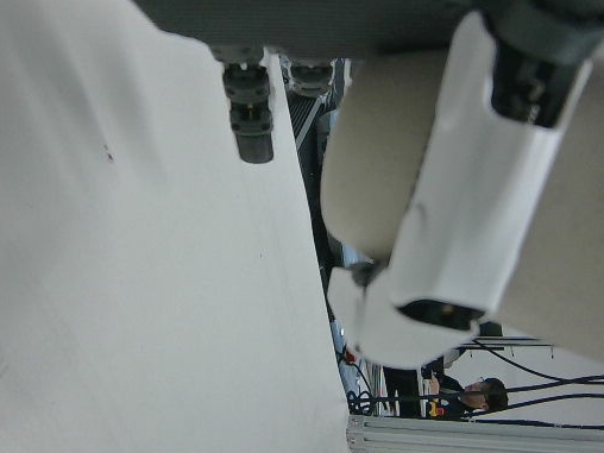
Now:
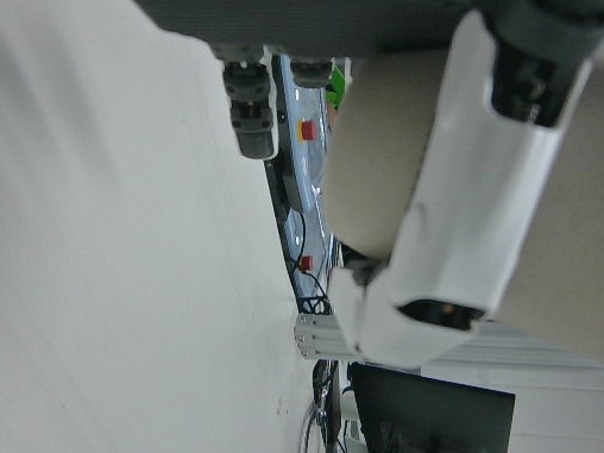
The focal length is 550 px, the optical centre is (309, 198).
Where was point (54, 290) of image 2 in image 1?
[170, 447]
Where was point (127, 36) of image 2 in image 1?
[222, 198]
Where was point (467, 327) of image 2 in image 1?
on the gripper
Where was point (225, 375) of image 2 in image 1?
out of view
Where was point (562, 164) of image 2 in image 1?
moved
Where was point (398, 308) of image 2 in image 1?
on the gripper
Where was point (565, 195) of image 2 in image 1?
moved
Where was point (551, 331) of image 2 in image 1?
on the gripper
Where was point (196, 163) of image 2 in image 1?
[270, 293]
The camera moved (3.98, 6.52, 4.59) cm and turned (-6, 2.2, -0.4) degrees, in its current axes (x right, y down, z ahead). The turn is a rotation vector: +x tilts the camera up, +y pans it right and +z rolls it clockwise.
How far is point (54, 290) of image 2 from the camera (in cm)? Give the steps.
Match in image 1: (170, 447)
Lens distortion: small
Corrected for the turn = (170, 447) rotated by (6, -2.2, 0.4) degrees = (152, 382)
Disparity in x = 152 − 54 = 98 px
Pixels from centre = 152 − 309 = -157 px
Depth = (focal length × move right − pixels from centre × move ahead) ÷ disparity = (550 × 3.98 − (-157) × 4.59) ÷ 98 = (2189 − (-720.63)) ÷ 98 = 2909.63 ÷ 98 = 29.7 cm
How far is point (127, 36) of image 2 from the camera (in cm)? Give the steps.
Match in image 1: (222, 198)
Lens distortion: small
Corrected for the turn = (222, 198) rotated by (6, -2.2, 0.4) degrees = (200, 139)
Disparity in y = 139 − 36 = 103 px
Pixels from centre = 139 − 198 = -59 px
Depth = (focal length × move down − pixels from centre × move ahead) ÷ disparity = (550 × 6.52 − (-59) × 4.59) ÷ 103 = (3586 − (-270.81)) ÷ 103 = 3856.81 ÷ 103 = 37.4 cm
